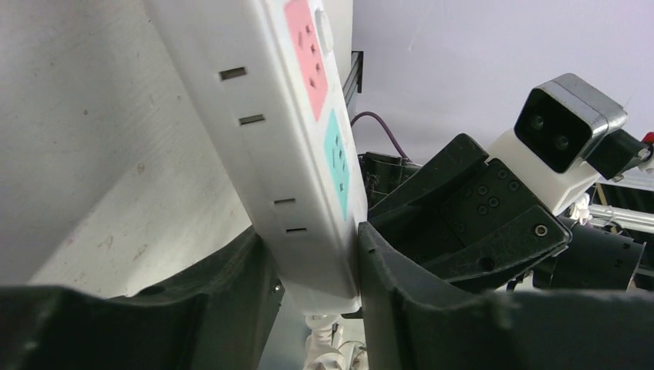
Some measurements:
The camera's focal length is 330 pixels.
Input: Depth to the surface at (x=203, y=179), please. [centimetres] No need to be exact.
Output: 22 cm
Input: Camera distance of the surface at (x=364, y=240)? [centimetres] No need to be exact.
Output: 12 cm
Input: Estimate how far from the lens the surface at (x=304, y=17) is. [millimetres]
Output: 100 mm
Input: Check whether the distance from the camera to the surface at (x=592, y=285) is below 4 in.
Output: Nope
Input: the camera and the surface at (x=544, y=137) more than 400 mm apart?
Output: Nope
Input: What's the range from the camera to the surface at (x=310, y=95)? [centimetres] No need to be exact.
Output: 10 cm
